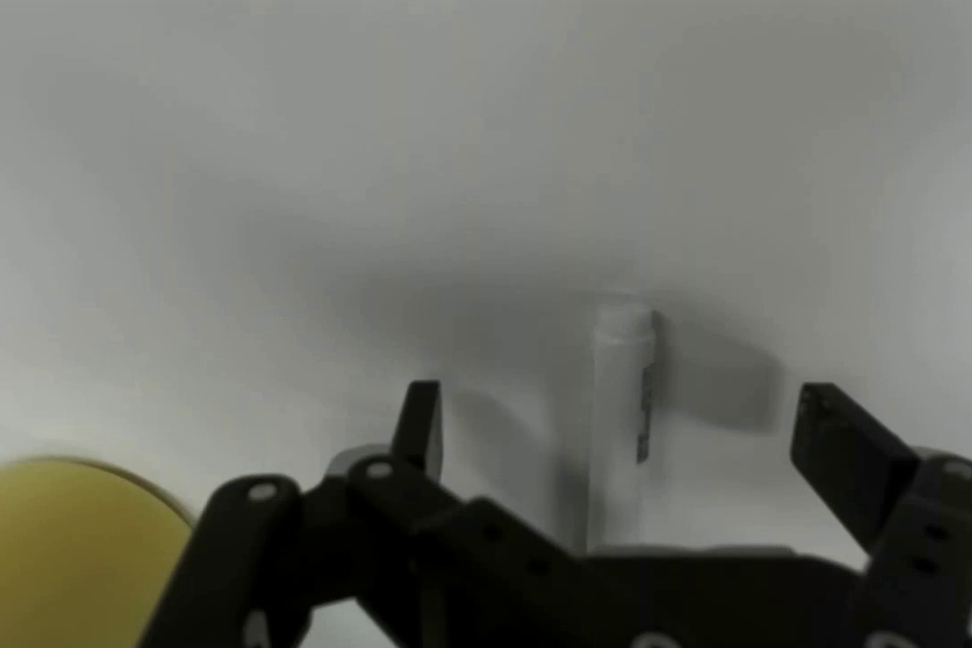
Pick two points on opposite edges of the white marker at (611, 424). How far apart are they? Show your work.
Real span ≈ 1.5 cm
Endpoints: (590, 424), (649, 426)
Span in pixels = √((649 - 590)² + (426 - 424)²) = 59 px
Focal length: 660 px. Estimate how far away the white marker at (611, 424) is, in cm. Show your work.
Distance from the camera = focal length × real span / span in pixels = 660 × 1.5 / 59 = 16.8 cm
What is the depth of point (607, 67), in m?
0.147
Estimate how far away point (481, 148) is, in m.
0.154
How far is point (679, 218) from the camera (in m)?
0.158
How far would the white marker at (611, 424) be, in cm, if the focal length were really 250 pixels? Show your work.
Distance from the camera = focal length × real span / span in pixels = 250 × 1.5 / 59 = 6.4 cm
